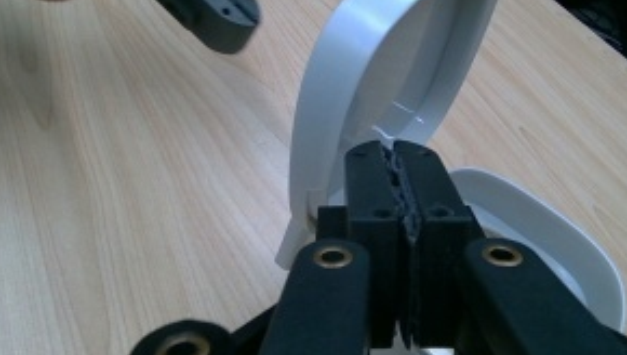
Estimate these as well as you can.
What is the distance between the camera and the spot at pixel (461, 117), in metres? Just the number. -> 0.335
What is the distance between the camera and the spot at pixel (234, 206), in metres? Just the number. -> 0.263
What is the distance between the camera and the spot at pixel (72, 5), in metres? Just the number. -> 0.340
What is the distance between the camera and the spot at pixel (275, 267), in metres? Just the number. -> 0.246
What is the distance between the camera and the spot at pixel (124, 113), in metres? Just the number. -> 0.290
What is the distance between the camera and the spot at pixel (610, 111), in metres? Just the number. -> 0.367
